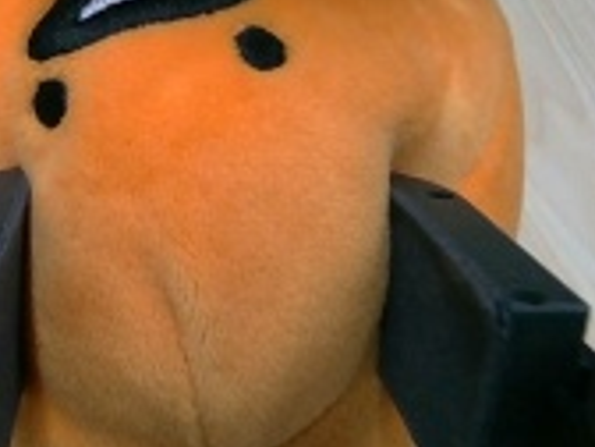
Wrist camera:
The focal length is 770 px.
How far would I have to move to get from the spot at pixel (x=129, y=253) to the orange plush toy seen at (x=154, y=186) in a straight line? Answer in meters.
0.007 meters
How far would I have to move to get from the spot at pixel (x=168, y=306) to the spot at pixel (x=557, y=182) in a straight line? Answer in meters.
0.188 meters
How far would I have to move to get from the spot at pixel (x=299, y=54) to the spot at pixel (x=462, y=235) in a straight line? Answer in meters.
0.026 meters
